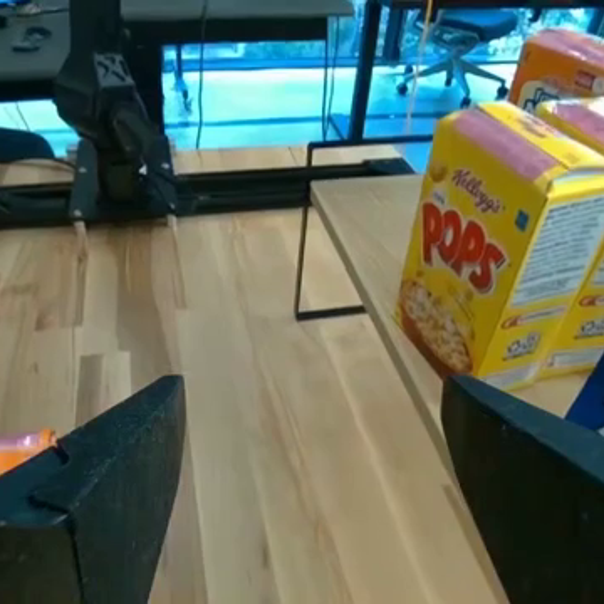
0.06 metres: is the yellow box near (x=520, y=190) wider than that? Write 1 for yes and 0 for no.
1
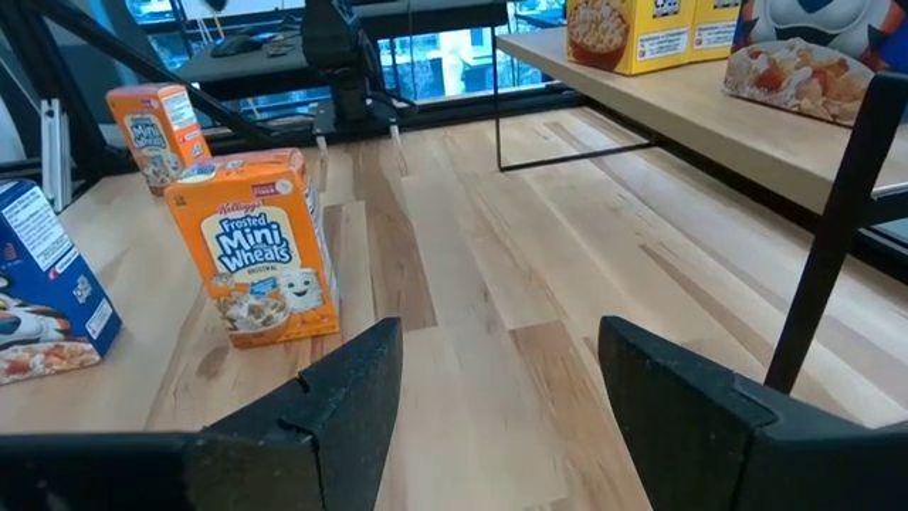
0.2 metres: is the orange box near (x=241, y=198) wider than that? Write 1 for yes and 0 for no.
0
